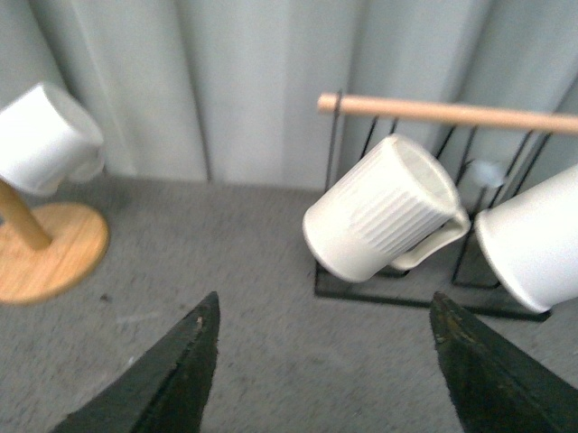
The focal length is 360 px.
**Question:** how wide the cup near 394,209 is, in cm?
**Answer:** about 11.7 centimetres

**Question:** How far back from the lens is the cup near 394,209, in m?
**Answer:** about 0.243 metres

